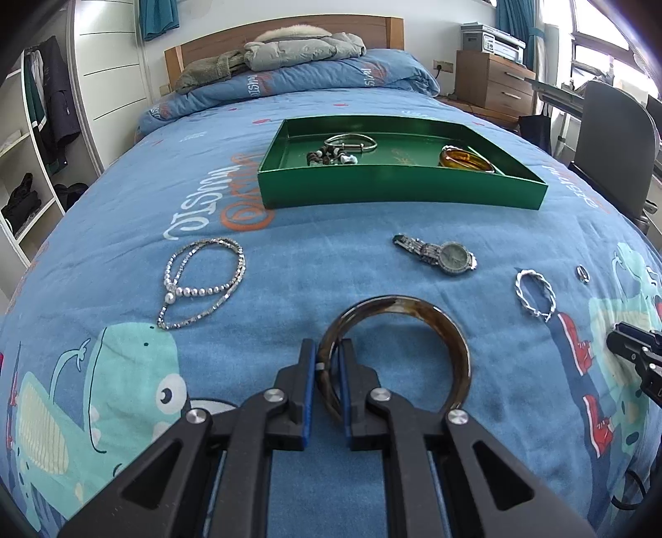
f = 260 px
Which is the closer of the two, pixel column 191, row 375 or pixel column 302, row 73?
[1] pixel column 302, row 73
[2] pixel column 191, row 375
[2] pixel column 191, row 375

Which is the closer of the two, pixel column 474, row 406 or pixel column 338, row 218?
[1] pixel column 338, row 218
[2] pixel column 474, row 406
[2] pixel column 474, row 406

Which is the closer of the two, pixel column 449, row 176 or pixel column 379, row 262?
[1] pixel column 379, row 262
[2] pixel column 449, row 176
[1] pixel column 379, row 262

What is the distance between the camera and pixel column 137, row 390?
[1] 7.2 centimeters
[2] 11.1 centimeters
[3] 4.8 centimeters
[2] 11.1 centimeters

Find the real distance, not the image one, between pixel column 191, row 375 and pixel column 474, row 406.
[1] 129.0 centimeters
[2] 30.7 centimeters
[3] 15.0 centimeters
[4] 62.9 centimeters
[3] 15.0 centimeters

